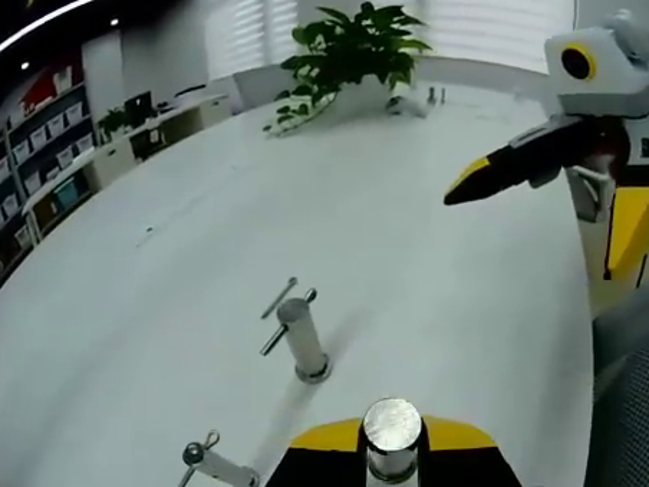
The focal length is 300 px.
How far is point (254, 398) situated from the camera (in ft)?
0.63

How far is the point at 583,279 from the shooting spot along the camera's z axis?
0.23 meters

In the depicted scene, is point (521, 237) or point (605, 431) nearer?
point (605, 431)

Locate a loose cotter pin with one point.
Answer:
[282, 290]

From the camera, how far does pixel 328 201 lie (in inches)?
16.07

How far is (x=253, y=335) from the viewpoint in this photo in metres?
0.24

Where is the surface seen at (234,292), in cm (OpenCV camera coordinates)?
(-8.9, 4.5, 28.9)

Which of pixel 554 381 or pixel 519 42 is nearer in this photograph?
pixel 554 381

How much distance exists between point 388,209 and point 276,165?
27.4 cm

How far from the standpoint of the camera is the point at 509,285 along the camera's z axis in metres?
0.24

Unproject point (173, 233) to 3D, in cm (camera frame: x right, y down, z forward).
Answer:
(-22.7, -2.2, 41.6)

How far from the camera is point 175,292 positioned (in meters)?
0.30

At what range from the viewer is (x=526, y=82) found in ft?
5.35

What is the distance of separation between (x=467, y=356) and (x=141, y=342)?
29.6 cm

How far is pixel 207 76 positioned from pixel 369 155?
4.05 meters

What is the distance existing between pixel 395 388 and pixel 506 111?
113.7 cm

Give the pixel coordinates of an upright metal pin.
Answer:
[394,425]

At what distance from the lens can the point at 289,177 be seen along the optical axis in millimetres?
502

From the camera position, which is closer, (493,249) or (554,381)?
(554,381)
